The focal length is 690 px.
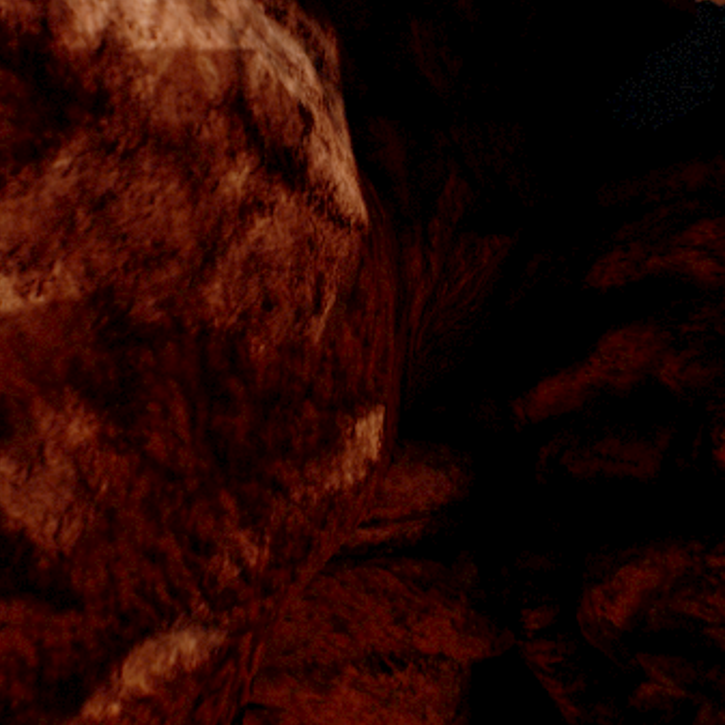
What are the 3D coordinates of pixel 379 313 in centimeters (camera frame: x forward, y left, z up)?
(583, -17, 45)

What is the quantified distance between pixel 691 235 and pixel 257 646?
6.04 m

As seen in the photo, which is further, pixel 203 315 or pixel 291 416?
pixel 291 416

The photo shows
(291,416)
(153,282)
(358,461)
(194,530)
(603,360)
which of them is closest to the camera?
(153,282)

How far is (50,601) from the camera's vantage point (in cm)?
358

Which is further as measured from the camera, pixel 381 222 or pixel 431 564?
pixel 431 564

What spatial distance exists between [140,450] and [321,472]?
5.73 ft

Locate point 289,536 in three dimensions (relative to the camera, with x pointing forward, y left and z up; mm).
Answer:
(5235, 498, -1236)

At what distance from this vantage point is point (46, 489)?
3472 mm

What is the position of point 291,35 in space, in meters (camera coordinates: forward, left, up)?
(5.04, 0.51, 2.47)

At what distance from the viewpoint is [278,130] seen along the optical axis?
445 cm

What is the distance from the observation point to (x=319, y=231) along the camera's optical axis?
4784 millimetres

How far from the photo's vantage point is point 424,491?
36.8ft

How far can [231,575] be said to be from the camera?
4736 millimetres

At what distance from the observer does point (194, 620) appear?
4.53 meters

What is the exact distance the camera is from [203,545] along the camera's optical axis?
179 inches

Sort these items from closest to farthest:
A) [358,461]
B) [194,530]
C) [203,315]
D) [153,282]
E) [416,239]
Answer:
[153,282] → [203,315] → [194,530] → [358,461] → [416,239]

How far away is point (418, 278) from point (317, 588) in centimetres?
617

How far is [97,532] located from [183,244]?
5.11 ft

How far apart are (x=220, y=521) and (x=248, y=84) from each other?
275 centimetres

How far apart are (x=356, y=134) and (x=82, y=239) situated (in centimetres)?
309

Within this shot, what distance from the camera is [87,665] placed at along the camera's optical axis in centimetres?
390

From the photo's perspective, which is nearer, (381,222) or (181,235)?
(181,235)
